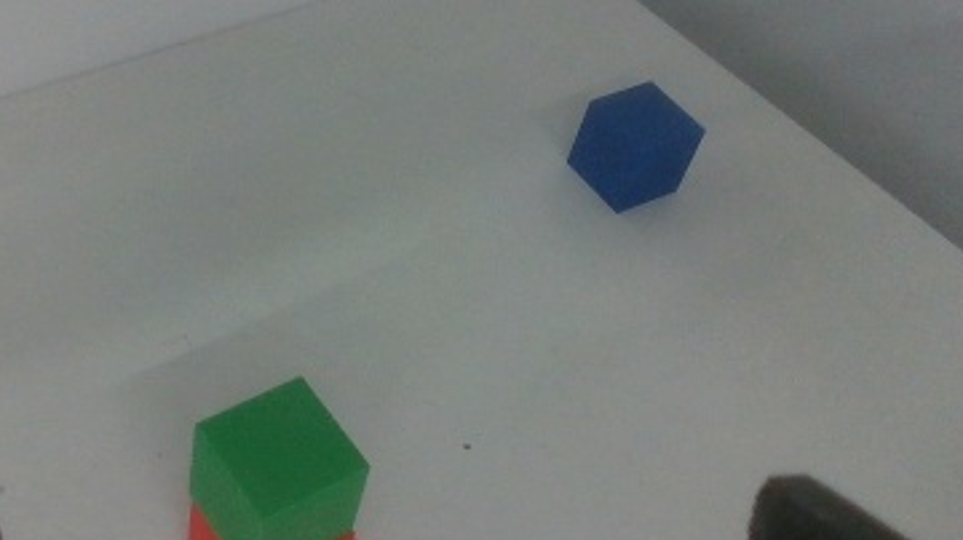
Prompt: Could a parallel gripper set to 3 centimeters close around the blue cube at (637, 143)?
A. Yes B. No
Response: B

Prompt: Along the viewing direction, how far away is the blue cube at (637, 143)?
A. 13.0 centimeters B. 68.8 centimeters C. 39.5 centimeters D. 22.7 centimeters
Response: B

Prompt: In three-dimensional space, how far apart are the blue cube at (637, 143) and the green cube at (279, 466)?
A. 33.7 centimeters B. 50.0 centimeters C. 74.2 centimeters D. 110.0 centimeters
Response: A

